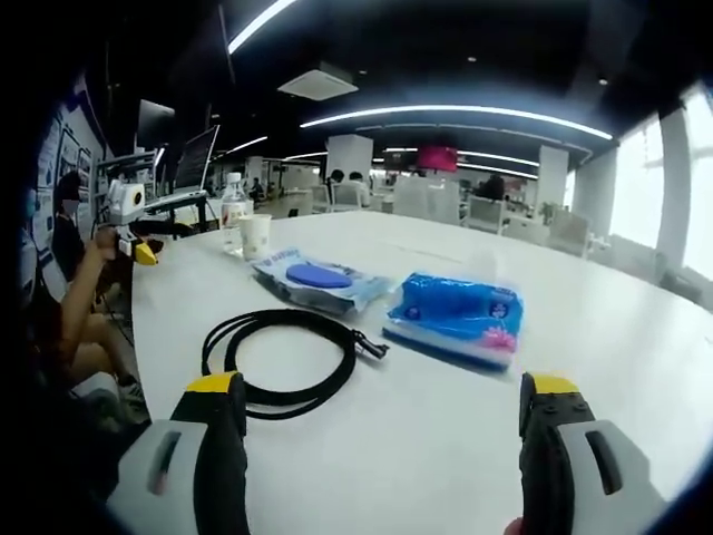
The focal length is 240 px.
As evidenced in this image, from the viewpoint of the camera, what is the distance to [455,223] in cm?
160.1

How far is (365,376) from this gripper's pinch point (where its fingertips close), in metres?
0.073

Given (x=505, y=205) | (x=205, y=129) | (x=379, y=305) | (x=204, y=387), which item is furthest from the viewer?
(x=505, y=205)

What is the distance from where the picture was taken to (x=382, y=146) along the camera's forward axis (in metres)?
5.020

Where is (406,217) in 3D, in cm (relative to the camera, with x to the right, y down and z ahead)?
(12.6, -26.8, 115.5)

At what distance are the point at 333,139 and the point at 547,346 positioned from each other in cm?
564.9

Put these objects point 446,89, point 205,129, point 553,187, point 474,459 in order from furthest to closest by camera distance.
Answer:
point 553,187
point 446,89
point 205,129
point 474,459

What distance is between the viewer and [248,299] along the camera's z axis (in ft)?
0.946

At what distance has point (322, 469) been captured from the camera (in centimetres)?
10.2

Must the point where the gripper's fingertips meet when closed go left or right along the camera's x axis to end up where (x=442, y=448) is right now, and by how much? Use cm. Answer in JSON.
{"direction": "right", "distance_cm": 3.0}

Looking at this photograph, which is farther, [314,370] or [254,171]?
[254,171]

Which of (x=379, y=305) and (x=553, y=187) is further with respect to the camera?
(x=553, y=187)

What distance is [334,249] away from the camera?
542mm

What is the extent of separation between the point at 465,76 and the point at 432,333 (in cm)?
368.7

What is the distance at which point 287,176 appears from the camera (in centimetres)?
494.6

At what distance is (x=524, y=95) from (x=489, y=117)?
1.414m

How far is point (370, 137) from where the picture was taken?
497.9 centimetres

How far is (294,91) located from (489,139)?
421.4 centimetres

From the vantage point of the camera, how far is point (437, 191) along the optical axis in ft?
5.219

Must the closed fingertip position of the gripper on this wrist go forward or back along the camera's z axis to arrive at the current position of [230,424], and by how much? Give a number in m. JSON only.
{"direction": "back", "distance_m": 0.067}

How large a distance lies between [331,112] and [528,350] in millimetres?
5251

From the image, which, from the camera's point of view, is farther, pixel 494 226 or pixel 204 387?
pixel 494 226

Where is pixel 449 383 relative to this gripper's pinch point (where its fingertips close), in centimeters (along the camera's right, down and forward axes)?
(4.8, 4.2, 5.5)

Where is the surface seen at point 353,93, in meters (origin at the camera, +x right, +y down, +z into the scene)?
(-0.474, -3.116, 3.251)

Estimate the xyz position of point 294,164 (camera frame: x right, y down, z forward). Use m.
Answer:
(-2.043, -2.545, 4.943)

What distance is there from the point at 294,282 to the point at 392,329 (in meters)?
0.161

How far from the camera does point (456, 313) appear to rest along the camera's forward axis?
227 millimetres
